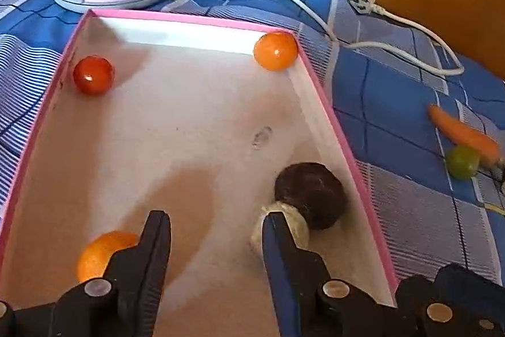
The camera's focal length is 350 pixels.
From the image, the width of the small red tomato at <95, 74> is estimated at 3.0 cm.
Comparing the small red tomato at <95, 74> with the orange fruit at <95, 258>, the object at greater depth is the small red tomato.
